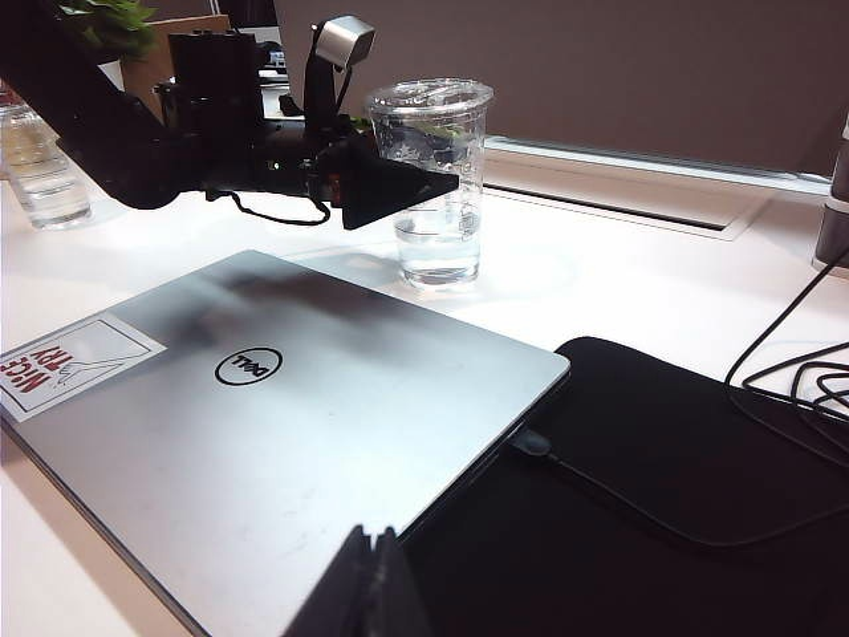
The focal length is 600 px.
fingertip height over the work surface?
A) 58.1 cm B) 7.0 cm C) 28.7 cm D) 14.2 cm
D)
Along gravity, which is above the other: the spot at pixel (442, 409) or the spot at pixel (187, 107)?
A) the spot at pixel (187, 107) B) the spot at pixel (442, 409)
A)
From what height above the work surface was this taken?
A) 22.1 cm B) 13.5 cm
A)
